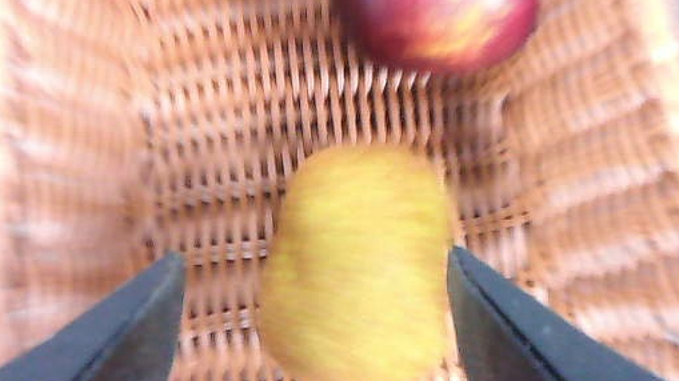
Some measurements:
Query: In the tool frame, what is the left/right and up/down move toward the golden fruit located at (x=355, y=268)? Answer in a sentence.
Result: To line the gripper up with the golden fruit located at (x=355, y=268) in its own frame, it should move 9 mm to the right and 23 mm down.
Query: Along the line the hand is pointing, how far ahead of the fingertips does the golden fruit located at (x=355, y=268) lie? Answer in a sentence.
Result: Along where the gripper points, the separation between its tips and the golden fruit located at (x=355, y=268) is 33 mm.
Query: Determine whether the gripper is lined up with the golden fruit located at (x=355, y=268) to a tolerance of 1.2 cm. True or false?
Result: False
